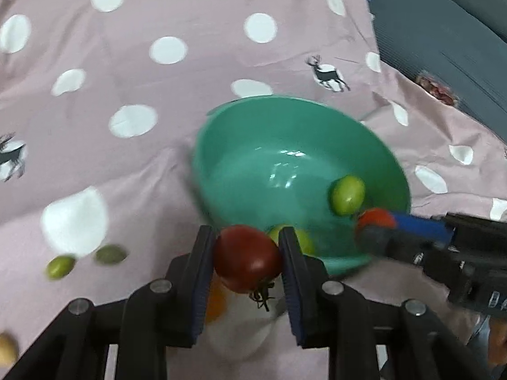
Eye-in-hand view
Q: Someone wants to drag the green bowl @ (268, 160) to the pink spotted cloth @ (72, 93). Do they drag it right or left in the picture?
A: left
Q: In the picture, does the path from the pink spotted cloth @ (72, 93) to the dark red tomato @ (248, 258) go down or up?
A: down
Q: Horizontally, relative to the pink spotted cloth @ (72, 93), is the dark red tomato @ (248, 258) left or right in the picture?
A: right
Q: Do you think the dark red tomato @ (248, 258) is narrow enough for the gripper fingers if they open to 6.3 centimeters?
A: yes
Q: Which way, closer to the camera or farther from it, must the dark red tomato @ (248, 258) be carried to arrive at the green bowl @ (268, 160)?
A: farther
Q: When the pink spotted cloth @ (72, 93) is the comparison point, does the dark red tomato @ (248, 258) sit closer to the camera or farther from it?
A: closer
